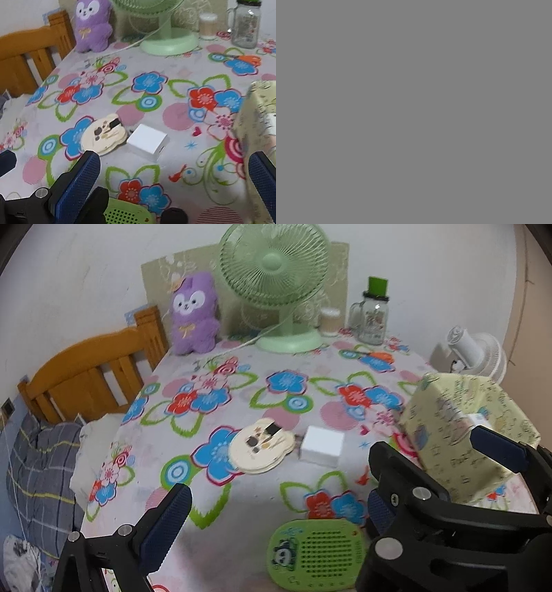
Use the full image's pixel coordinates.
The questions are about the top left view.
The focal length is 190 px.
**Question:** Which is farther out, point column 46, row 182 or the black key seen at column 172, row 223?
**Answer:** Point column 46, row 182.

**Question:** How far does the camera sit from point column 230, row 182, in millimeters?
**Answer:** ~205 millimeters.

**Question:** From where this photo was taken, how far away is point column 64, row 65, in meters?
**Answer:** ~0.541 meters.

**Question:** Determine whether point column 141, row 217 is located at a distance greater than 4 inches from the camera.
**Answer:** Yes.

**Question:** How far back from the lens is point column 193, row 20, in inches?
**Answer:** ~21.6 inches.

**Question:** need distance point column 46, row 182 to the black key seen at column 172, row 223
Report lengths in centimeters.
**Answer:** ~19.5 centimeters.

